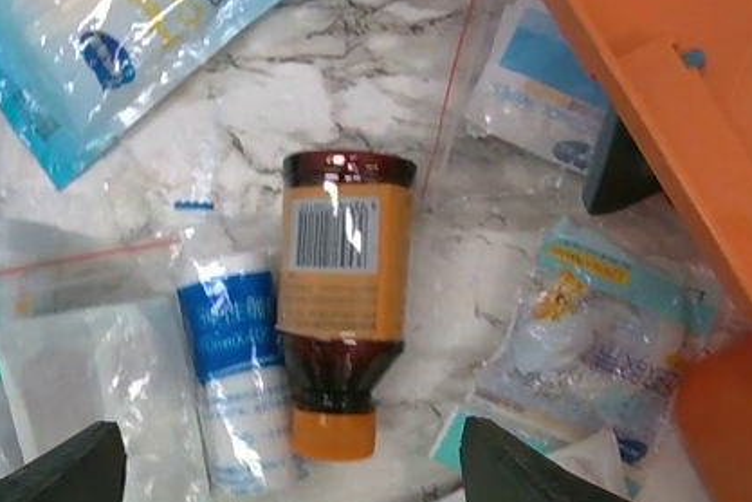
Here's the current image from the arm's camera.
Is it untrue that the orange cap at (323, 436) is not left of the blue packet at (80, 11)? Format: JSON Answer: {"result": "no"}
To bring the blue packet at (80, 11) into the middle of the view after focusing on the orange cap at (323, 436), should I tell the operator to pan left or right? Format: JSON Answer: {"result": "left"}
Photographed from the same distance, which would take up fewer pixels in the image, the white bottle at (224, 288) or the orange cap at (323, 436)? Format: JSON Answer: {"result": "the orange cap"}
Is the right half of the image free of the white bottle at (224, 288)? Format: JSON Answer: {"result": "yes"}
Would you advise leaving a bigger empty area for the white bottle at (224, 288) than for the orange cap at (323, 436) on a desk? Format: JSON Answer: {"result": "yes"}
